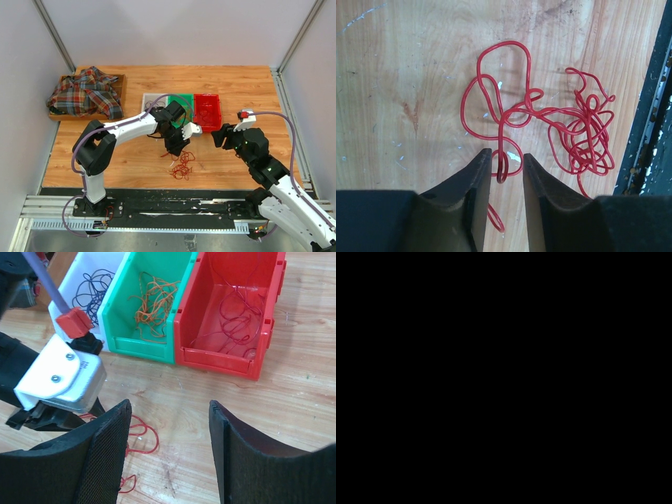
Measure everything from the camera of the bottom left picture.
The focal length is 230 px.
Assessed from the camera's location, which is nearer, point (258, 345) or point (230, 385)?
point (258, 345)

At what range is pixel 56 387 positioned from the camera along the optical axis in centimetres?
16.8

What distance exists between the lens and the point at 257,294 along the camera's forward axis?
359mm

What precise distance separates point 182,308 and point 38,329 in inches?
14.73

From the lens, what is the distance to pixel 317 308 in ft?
1.053

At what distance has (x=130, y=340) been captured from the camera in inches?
14.03

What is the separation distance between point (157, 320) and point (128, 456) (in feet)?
0.760

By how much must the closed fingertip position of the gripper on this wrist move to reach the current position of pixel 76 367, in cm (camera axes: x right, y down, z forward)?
(-6.9, -2.6, 2.1)

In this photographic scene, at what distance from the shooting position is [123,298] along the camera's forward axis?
37.1 cm

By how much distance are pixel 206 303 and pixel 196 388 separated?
0.146m

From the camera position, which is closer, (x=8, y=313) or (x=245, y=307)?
(x=245, y=307)

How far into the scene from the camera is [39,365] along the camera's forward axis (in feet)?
0.568

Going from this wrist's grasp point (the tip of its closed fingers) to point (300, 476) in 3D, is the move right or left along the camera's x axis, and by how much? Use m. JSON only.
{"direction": "right", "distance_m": 0.025}

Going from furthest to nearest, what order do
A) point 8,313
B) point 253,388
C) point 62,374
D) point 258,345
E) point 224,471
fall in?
1. point 8,313
2. point 253,388
3. point 258,345
4. point 62,374
5. point 224,471

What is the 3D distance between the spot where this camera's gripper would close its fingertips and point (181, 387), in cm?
20.3

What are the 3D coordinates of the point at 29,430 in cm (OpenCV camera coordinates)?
(-25.3, 9.6, 42.2)

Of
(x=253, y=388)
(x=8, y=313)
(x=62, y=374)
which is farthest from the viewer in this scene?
(x=8, y=313)

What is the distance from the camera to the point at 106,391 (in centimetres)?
39.6

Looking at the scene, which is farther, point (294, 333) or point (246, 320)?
point (246, 320)

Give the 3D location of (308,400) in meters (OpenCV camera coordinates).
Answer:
(0.184, 0.029, 0.284)

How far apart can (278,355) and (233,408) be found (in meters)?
0.100

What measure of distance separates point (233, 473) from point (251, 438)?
1.5 cm

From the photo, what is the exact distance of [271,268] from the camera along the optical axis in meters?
0.316

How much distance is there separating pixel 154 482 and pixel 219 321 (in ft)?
0.864

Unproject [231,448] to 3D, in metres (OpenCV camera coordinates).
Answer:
(0.025, 0.027, 0.086)

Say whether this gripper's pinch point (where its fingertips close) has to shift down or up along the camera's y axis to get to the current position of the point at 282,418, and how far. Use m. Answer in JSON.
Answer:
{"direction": "down", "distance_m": 0.035}

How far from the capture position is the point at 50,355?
17.4 cm
